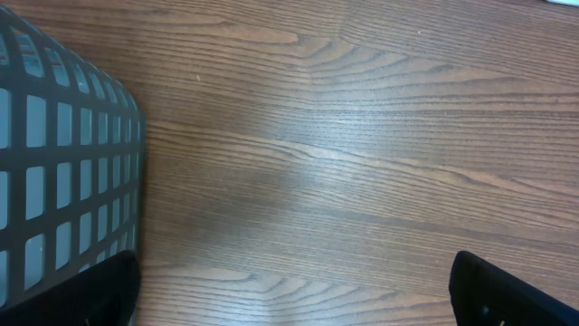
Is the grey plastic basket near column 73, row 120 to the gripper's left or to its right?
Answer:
left
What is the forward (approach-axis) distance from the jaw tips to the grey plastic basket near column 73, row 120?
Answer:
about 10.1 centimetres
